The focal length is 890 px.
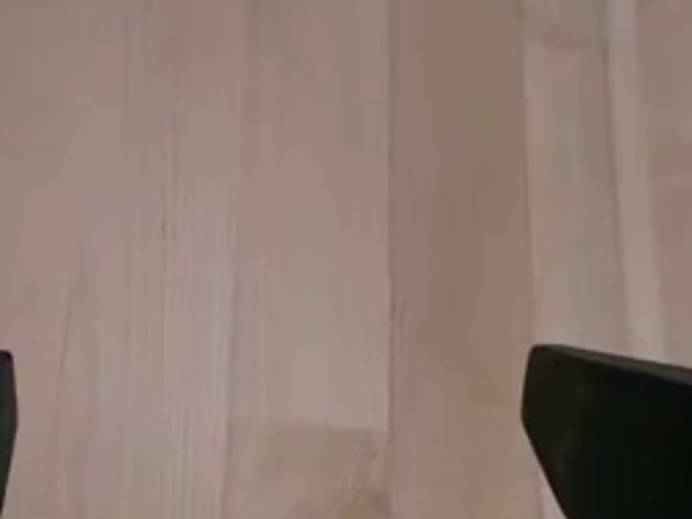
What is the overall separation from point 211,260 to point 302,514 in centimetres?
7.5

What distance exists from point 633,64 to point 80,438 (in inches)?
8.89

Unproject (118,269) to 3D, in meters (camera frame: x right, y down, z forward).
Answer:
(-0.064, 0.003, 0.244)

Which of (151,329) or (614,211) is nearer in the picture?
(151,329)

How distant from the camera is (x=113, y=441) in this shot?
232 millimetres

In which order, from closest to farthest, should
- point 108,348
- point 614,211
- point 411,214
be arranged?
point 108,348 < point 411,214 < point 614,211

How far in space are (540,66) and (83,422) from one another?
0.19 m

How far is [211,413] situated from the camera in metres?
0.24

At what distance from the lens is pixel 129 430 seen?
234mm

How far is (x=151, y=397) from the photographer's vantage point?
0.24 meters

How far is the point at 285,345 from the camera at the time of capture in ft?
0.84

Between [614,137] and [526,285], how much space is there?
65mm

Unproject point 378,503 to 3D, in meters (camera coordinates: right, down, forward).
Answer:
(0.008, 0.068, 0.253)

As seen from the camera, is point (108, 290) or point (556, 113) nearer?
point (108, 290)

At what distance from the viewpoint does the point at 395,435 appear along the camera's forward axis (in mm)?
260

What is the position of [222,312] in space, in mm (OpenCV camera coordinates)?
(-36, 15, 252)

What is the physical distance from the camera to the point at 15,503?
0.22m

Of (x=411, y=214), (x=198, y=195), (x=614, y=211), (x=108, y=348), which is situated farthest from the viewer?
(x=614, y=211)

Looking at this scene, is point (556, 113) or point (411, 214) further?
point (556, 113)

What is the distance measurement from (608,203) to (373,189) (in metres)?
0.08

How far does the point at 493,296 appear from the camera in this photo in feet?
0.93

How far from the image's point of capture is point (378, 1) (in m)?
0.30

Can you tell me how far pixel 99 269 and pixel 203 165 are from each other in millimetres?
45
